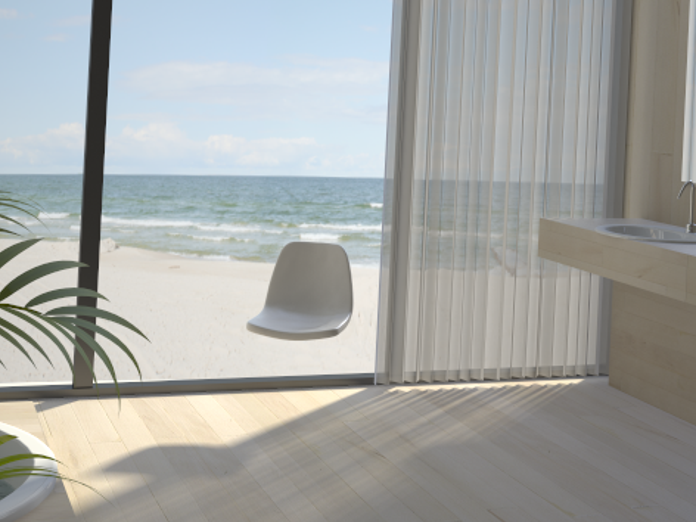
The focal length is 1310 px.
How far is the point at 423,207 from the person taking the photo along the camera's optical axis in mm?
5790

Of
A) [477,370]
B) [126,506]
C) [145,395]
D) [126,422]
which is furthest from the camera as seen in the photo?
[477,370]

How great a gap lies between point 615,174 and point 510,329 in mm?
881

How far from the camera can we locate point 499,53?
5851 mm

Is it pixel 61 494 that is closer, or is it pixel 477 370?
pixel 61 494

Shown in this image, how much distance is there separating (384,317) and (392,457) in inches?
42.3

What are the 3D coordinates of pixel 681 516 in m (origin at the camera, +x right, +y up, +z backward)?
(1.08, -0.82, -4.31)

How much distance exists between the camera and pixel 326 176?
1606cm

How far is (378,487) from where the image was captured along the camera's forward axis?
14.8 feet

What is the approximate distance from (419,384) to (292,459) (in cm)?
134

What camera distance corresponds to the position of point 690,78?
5.61 m

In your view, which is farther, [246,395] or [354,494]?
[246,395]

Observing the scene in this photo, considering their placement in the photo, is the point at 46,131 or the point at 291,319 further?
the point at 46,131

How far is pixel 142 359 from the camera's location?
16057 millimetres

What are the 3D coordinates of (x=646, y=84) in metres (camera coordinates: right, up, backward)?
(1.40, 0.82, -6.00)

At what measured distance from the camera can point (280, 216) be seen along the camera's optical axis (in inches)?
632

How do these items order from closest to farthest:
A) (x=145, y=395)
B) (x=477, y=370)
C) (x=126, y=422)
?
(x=126, y=422) < (x=145, y=395) < (x=477, y=370)

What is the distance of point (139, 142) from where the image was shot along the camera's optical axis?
1567cm

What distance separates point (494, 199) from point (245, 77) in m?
10.2

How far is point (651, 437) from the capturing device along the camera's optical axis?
526cm

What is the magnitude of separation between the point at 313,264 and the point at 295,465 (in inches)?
40.6

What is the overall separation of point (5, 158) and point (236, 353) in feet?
11.8

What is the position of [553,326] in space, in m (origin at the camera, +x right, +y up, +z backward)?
(0.95, -0.30, -6.06)
